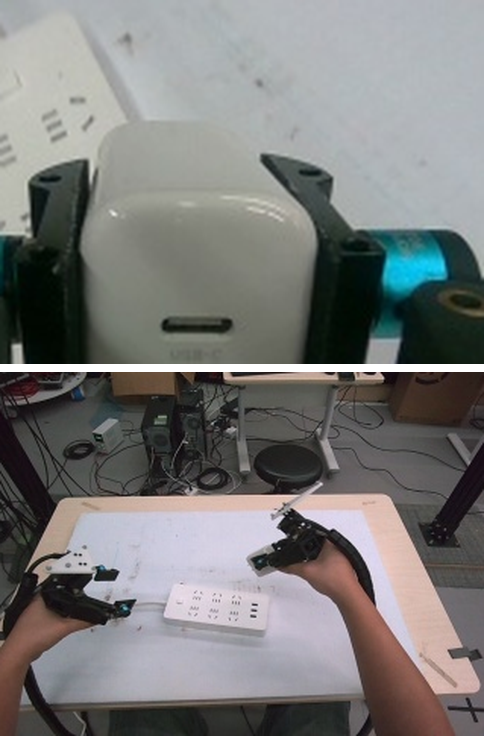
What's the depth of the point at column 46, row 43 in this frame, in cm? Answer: 28.6 cm
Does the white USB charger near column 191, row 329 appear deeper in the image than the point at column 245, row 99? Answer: No
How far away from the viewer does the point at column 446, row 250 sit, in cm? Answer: 9.4 cm
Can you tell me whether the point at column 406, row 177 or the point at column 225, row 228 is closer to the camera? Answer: The point at column 225, row 228
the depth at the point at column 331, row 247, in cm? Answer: 8.5 cm
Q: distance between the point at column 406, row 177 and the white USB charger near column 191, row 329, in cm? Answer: 21.5 cm
